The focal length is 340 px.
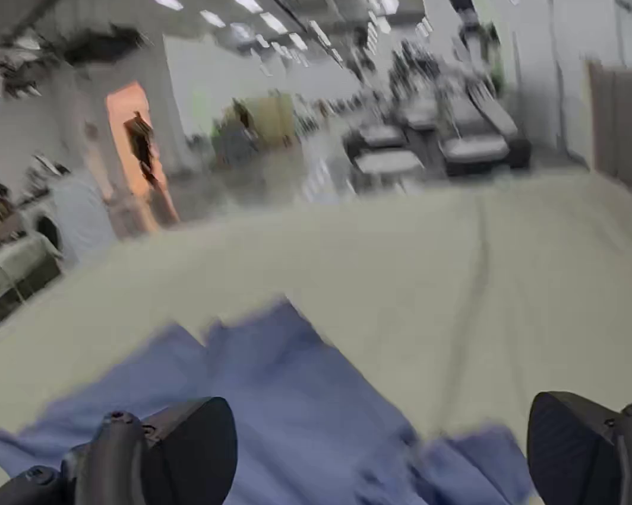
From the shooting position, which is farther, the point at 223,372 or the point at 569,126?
the point at 569,126

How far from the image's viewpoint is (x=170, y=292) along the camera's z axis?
0.757 meters

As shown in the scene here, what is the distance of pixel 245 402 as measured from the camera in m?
0.382

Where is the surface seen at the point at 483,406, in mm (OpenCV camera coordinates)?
(167, 162, 295)

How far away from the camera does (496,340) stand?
37.3cm

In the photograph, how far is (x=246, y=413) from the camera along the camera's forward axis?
364mm

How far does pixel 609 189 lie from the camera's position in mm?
684

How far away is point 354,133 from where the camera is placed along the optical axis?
3.895m

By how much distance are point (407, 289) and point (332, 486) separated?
0.348m

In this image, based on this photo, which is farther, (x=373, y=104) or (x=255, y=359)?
(x=373, y=104)

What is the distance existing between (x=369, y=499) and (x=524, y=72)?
4.398m

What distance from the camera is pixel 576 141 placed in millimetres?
2387

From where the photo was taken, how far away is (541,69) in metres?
2.659

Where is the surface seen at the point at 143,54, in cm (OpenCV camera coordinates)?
(-408.4, -434.5, 627.0)

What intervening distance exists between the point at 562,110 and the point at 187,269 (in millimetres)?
3464

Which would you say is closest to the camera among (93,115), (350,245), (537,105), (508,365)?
(508,365)

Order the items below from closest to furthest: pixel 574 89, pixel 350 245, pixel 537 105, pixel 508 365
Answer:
pixel 508 365, pixel 350 245, pixel 574 89, pixel 537 105

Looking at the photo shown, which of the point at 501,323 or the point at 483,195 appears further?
the point at 483,195

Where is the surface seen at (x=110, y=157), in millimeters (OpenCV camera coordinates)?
(-5174, -2271, 7307)

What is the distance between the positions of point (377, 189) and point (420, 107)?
162.22 inches

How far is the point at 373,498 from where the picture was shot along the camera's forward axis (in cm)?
23.3

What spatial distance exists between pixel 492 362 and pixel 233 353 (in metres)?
0.348

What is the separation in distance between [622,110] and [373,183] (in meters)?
1.095
